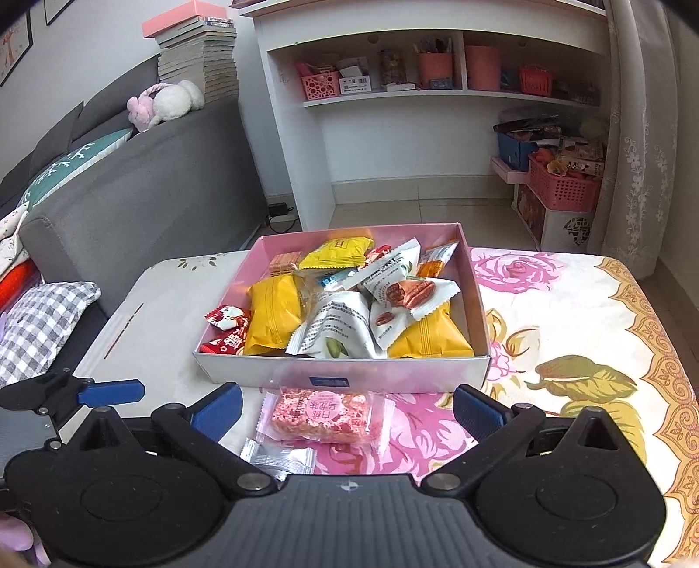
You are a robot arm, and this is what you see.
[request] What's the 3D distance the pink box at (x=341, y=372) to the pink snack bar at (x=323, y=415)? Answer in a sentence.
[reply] It's about 4 centimetres.
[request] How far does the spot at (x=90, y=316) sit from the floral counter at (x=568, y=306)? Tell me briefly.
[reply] Looks like 72 centimetres.
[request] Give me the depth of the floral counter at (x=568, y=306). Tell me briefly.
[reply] Approximately 30 centimetres.
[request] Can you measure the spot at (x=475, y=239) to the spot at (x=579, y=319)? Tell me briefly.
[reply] Best guess: 74 centimetres.
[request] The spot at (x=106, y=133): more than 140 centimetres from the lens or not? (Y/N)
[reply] N
